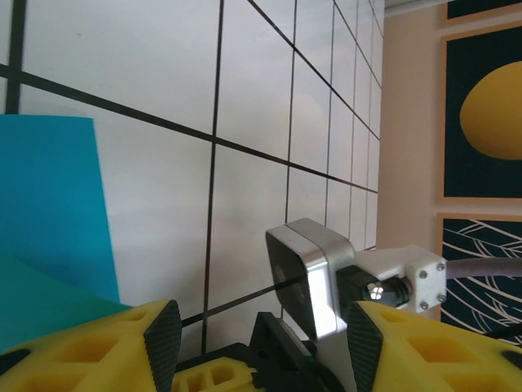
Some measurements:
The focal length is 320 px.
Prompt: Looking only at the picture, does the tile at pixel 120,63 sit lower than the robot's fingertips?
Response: no

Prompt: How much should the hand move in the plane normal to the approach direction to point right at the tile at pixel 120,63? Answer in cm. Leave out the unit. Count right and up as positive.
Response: [-6, 6]

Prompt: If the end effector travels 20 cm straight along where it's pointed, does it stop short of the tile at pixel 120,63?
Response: no

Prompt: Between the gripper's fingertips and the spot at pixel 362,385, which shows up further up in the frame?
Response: the gripper's fingertips

